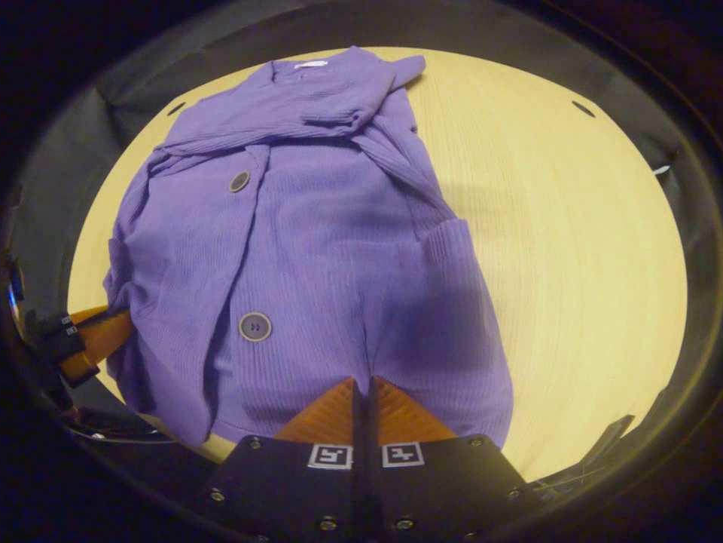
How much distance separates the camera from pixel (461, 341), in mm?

roughly 115 millimetres

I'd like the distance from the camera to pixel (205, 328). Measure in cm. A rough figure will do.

roughly 14 centimetres

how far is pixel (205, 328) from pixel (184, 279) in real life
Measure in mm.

roughly 53 millimetres

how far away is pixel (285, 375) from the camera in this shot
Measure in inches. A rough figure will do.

roughly 5 inches

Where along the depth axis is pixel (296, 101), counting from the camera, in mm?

roughly 184 millimetres

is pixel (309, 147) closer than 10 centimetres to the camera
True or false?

false

